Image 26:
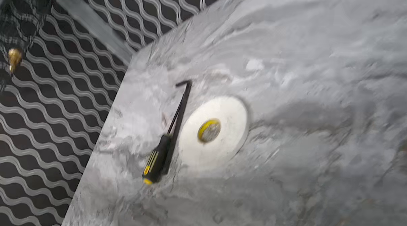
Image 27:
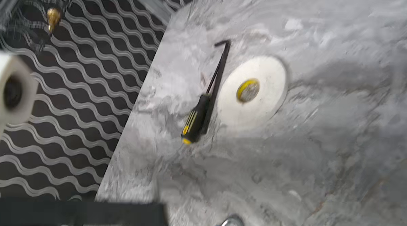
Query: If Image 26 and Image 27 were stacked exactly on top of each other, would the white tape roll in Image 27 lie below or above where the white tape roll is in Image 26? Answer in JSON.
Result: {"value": "above"}
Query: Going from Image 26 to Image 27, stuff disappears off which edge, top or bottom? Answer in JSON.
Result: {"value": "top"}
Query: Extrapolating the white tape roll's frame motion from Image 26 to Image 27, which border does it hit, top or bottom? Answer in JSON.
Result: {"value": "top"}
